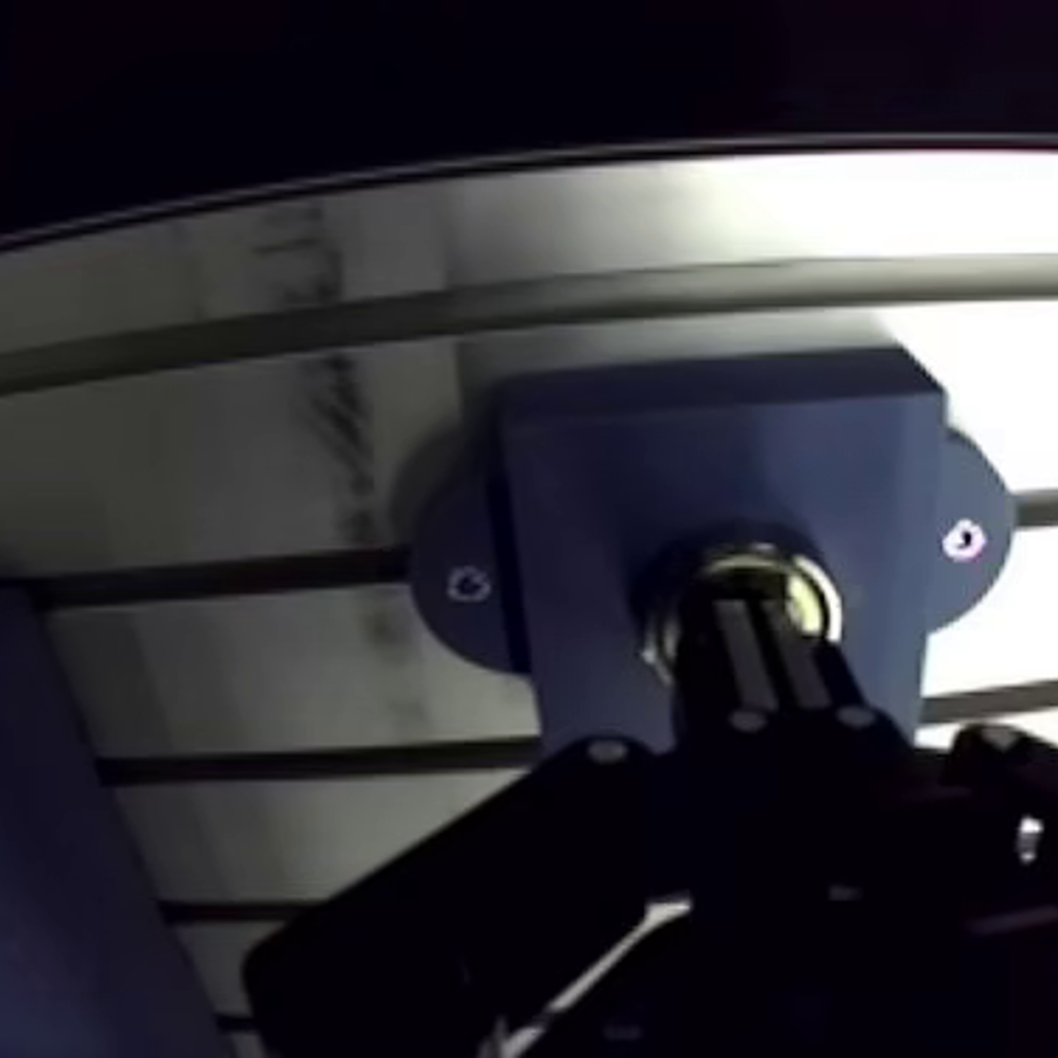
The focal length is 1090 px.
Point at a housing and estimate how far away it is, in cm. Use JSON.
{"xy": [612, 465], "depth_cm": 17.7}
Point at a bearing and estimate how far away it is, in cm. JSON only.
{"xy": [738, 558], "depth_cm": 17.8}
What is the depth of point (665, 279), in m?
0.191
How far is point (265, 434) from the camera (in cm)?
19.9
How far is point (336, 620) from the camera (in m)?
0.219
